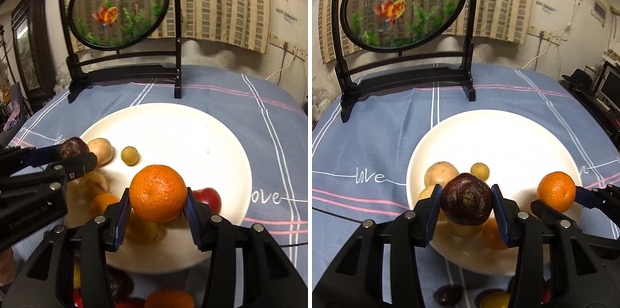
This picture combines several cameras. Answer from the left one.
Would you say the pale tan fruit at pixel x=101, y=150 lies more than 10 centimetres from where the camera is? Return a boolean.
true
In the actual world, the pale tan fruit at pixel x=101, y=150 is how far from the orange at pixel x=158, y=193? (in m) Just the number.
0.131
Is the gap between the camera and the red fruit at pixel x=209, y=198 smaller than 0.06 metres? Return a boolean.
false
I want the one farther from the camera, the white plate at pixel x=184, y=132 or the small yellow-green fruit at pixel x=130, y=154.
white plate
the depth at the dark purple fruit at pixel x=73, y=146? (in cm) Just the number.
12.9
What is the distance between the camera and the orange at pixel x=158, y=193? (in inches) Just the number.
3.7
